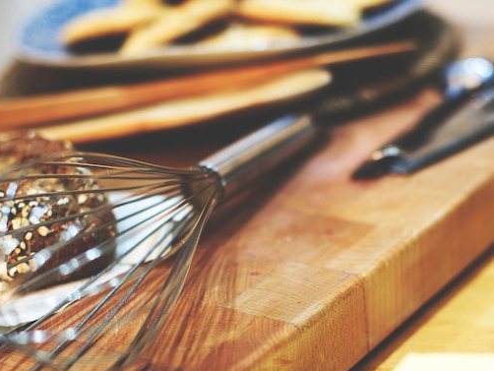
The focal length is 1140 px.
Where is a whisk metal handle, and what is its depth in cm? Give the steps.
Location: (260, 152)
Edge pixels: (217, 174), (312, 122)
Apparent size = √((312 - 217)² + (174 - 122)²) = 108 px
True size ≈ 7.5 cm
Depth = focal length × true size / apparent size = 1140 × 7.5 / 108 = 79.2 cm
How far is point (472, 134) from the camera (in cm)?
81.9
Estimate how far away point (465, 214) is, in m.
0.735
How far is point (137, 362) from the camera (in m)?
0.609
